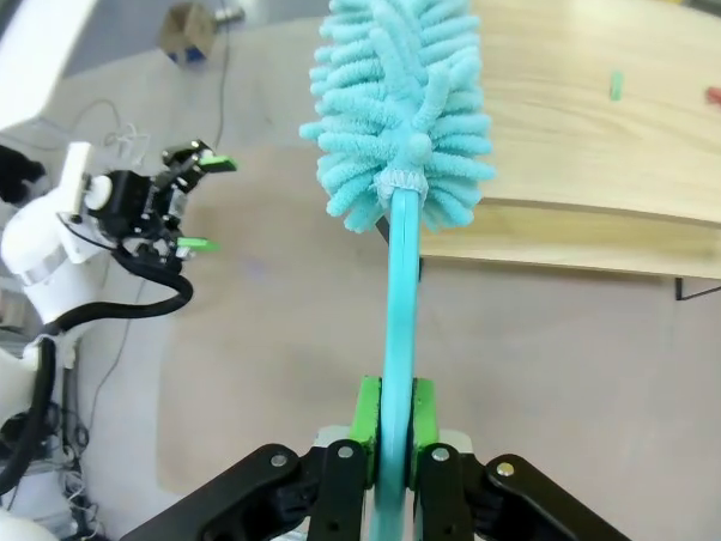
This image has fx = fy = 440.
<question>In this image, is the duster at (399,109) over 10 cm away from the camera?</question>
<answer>Yep</answer>
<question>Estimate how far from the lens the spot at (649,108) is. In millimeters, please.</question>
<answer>Approximately 237 mm</answer>
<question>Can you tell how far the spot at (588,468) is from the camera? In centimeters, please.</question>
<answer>Approximately 47.7 cm</answer>
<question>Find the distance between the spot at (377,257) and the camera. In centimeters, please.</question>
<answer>Approximately 62.2 cm</answer>
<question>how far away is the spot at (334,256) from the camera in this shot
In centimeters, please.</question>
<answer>Approximately 64.5 cm</answer>
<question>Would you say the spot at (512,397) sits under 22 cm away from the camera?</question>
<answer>Nope</answer>
